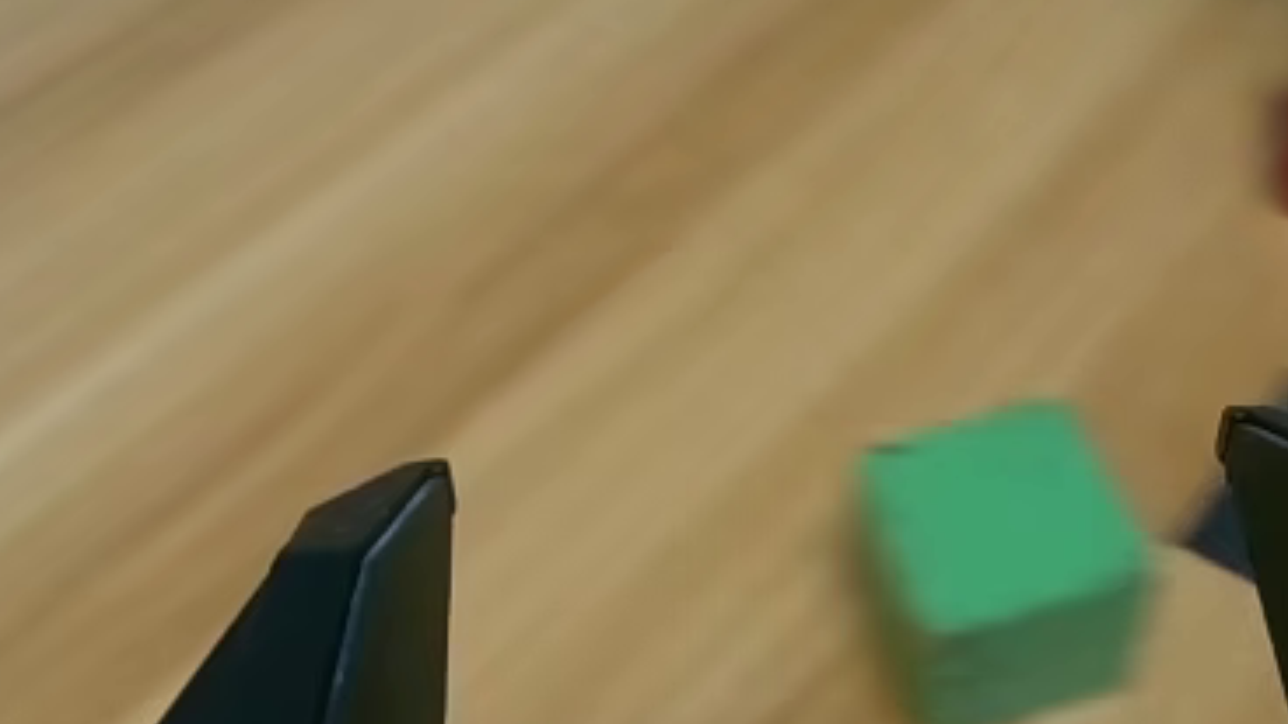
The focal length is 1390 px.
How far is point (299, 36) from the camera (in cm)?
40.7
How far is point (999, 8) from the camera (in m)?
0.38
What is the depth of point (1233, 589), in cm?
26.0
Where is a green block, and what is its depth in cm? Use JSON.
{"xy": [1009, 557], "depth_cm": 22.6}
